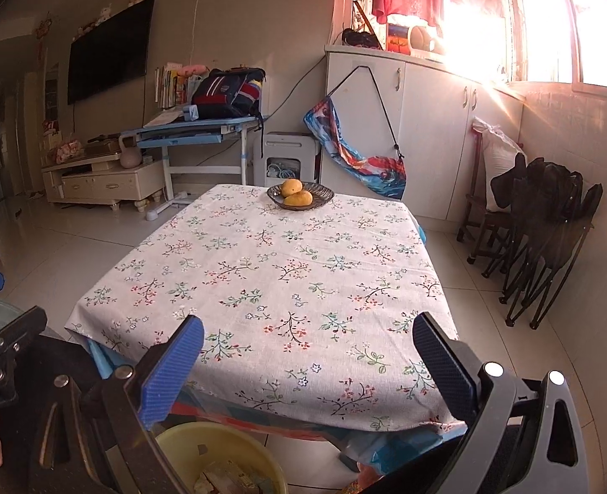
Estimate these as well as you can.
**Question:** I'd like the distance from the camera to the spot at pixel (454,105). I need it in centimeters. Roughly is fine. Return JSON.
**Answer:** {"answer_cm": 106}

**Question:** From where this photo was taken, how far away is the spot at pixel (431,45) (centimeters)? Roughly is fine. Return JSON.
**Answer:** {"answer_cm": 107}

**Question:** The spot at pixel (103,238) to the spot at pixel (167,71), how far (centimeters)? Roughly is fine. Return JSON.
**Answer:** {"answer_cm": 111}

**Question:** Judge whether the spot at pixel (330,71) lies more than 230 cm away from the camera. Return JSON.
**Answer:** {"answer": false}

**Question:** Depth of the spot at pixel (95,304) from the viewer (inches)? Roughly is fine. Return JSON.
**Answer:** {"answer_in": 10}

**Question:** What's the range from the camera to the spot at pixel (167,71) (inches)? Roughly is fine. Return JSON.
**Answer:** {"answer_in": 47}

